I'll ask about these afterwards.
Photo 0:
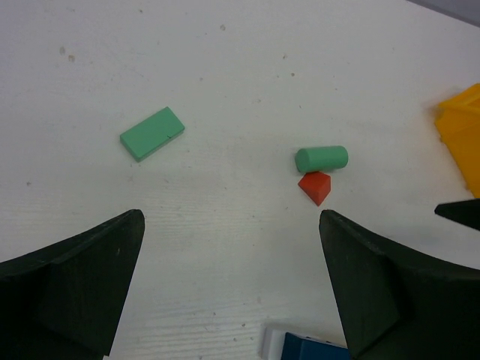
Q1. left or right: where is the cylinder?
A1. Right.

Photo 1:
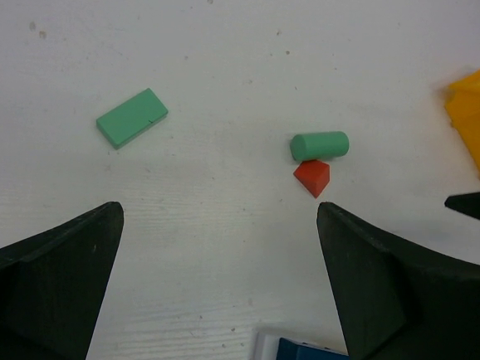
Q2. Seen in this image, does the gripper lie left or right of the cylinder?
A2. Left.

